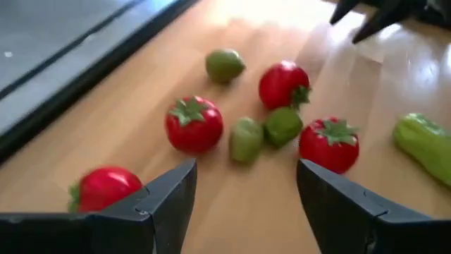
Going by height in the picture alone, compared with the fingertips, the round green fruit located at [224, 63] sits higher.
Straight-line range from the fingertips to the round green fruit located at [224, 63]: 10 inches.
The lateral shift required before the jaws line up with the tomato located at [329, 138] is 4 inches to the right.
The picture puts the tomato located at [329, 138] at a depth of 10 inches.
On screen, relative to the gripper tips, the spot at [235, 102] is higher.
